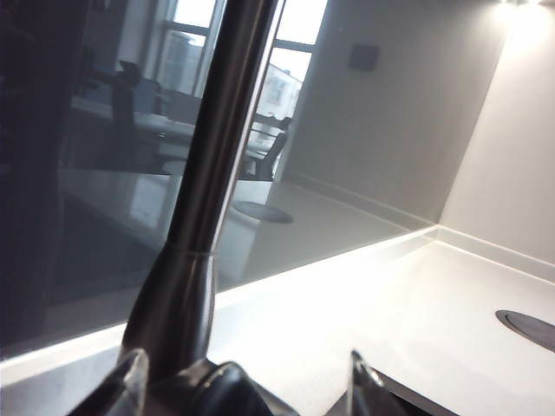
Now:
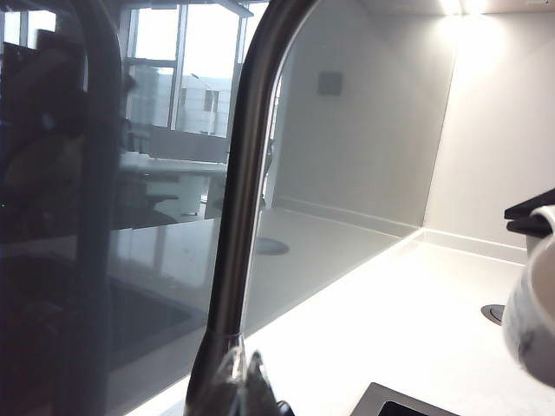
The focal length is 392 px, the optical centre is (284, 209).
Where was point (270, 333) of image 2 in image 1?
[257, 292]
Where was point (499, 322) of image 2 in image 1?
[516, 329]
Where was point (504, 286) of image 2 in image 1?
[520, 296]
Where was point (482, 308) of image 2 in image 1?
[497, 313]
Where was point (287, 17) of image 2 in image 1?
out of view
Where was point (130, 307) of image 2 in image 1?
[79, 209]
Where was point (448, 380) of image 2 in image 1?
[454, 381]
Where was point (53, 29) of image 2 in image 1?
out of view
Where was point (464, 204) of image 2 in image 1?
[486, 206]
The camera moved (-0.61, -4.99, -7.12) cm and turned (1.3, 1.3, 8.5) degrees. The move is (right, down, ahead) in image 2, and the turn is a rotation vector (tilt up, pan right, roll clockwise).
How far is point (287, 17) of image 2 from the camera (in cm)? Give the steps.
Match in image 1: out of view, so can't triangulate
Depth by eye: about 22.4 cm
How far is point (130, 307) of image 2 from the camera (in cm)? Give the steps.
Match in image 1: (79, 209)
Lens distortion: small
With the camera's turn undone = (79, 209) rotated by (-1.3, -1.3, -8.5) degrees = (70, 249)
Parallax in x = 70 - 130 = -60 px
Pixels from centre = 70 - 284 = -214 px
Depth = (focal length * move right - pixels from centre * move ahead) / parallax = (392 * (-0.61) - (-214) * (-7.12)) / (-60) = (-239.12 - 1523.68) / (-60) = -1762.8 / (-60) = 29.4 cm
